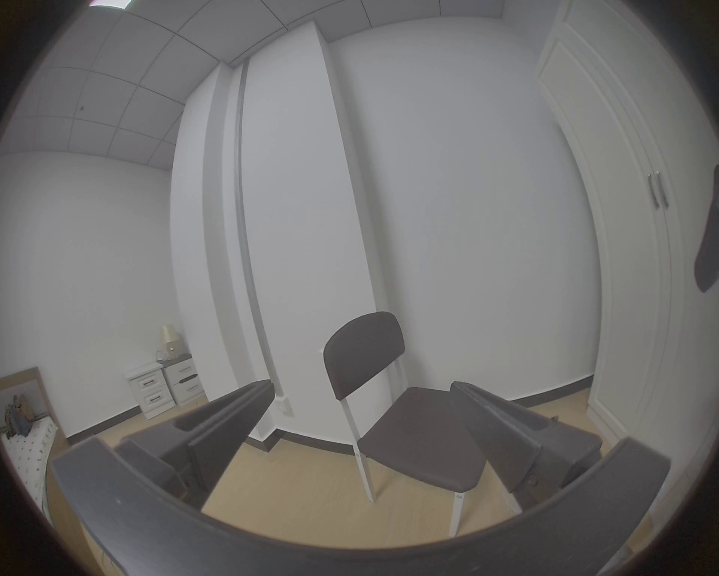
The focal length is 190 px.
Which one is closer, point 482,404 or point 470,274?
point 482,404

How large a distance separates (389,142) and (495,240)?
0.753m

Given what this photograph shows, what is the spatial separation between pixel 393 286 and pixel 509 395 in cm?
94.1

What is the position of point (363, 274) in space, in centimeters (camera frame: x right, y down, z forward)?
(1.2, -5.5, 73.1)

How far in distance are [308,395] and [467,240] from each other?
1.106 metres

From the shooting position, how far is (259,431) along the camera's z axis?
0.909 m

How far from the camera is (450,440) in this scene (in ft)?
1.429

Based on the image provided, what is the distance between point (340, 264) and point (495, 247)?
743 mm

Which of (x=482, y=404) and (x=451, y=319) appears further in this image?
(x=451, y=319)

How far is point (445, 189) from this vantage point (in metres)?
0.843

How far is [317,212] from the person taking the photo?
758mm

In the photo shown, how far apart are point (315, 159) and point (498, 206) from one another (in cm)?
88.2

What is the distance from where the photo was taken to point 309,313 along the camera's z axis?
32.53 inches

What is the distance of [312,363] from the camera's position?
0.859m

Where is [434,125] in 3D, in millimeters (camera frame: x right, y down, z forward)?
(398, -874, 797)

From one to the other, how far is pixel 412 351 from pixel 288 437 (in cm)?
95.7

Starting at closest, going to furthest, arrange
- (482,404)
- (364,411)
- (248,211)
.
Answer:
(482,404) < (364,411) < (248,211)

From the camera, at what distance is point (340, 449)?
2.883 feet

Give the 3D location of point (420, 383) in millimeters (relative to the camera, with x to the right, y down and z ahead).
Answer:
(338, 531, 999)

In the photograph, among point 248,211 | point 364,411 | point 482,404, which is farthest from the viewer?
point 248,211

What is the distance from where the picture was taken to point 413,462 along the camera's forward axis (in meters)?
0.394

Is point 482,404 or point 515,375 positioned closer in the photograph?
point 482,404

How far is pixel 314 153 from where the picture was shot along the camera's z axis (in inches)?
28.73
